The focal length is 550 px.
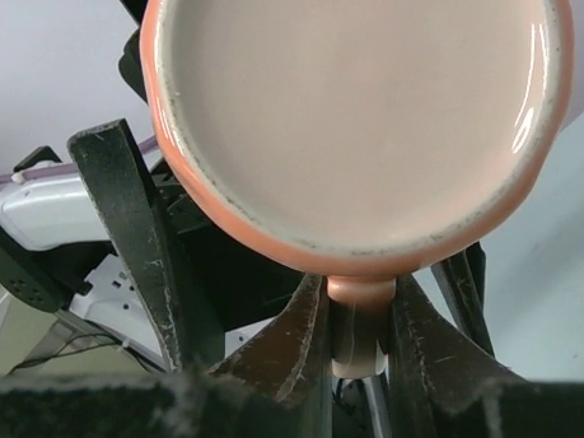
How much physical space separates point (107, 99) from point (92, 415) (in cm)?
80.1

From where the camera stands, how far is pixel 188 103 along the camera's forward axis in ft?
0.314

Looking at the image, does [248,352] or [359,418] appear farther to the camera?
[359,418]

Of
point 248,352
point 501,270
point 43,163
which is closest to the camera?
point 248,352

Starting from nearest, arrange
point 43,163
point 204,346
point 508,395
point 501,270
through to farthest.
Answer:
point 508,395, point 204,346, point 43,163, point 501,270

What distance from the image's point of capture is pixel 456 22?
0.091 meters

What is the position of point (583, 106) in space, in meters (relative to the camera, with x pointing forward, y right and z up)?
(0.760, 0.432, 0.168)

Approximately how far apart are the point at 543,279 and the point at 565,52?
0.523m

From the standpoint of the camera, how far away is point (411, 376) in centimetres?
7.8

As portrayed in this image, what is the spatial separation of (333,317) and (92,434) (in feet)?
0.278

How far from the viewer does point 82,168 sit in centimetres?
20.4

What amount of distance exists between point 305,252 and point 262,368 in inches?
0.92

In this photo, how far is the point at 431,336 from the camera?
0.301 ft

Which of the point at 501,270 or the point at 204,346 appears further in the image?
the point at 501,270

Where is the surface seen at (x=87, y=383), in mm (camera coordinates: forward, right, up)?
(37, -13, -10)

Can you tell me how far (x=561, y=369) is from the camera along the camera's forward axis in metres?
0.458

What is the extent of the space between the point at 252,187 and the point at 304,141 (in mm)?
12

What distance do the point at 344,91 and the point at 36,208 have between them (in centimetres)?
40.7

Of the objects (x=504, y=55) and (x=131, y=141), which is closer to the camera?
(x=504, y=55)

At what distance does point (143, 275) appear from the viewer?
197 millimetres

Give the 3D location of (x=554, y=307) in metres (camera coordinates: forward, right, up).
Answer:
(0.515, 0.261, -0.088)

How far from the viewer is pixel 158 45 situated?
95 millimetres

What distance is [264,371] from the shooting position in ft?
0.265
